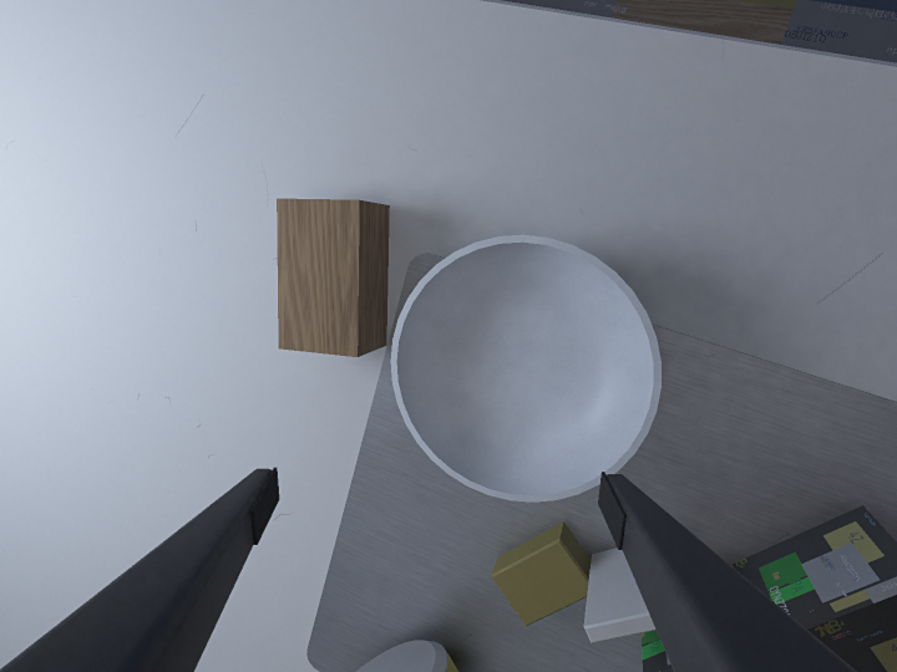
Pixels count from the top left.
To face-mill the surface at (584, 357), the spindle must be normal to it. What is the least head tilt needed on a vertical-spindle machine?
0 deg
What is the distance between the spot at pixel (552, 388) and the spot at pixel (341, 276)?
4.3 in
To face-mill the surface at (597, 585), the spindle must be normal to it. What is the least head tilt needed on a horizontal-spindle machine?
0 deg
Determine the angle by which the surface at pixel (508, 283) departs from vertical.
60 deg
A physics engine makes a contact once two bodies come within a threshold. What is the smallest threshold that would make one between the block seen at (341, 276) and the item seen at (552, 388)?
0.6 in
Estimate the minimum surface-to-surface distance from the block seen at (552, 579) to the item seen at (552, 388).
1.0 in
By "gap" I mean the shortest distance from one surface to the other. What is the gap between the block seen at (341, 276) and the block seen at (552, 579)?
4.8 in
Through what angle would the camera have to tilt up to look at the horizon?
70 deg
